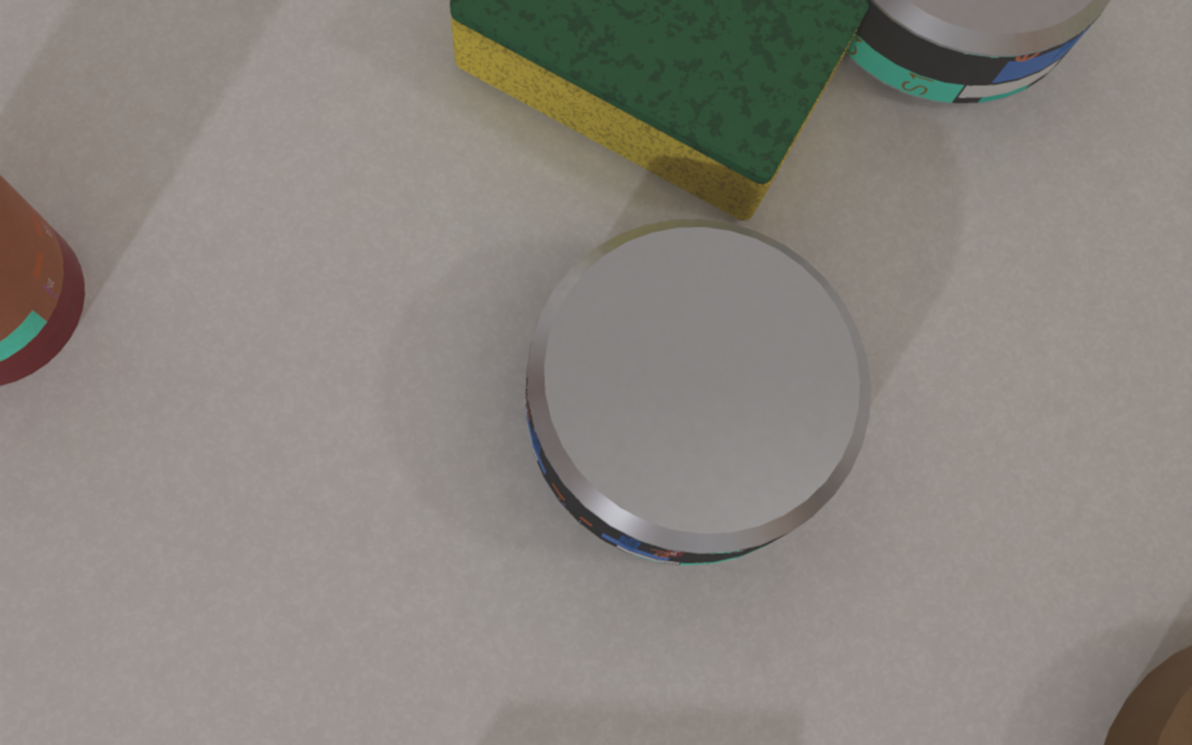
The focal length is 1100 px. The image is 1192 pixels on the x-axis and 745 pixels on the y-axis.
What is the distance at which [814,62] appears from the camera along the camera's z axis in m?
0.298

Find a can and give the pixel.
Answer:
(695, 391)

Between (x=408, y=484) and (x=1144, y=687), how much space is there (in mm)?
197

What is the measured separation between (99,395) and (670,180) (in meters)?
0.165

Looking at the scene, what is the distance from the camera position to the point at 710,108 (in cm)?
29.1

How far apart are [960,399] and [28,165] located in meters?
0.267

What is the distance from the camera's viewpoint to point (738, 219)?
1.033 ft

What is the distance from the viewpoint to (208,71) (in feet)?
1.043

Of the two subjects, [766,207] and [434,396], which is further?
[766,207]

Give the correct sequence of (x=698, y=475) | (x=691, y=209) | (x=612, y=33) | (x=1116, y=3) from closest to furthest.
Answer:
1. (x=698, y=475)
2. (x=612, y=33)
3. (x=691, y=209)
4. (x=1116, y=3)

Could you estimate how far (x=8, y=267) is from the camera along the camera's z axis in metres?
0.254

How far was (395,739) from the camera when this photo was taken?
27.2 centimetres

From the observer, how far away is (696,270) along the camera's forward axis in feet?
0.899

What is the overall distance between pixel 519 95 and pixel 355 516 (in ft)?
0.419

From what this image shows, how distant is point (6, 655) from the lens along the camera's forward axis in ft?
0.888

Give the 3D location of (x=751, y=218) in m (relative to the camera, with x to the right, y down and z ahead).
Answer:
(0.045, -0.044, 0.317)

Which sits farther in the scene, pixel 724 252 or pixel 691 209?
pixel 691 209

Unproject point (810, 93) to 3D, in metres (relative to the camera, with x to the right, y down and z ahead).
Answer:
(0.057, -0.075, 0.295)
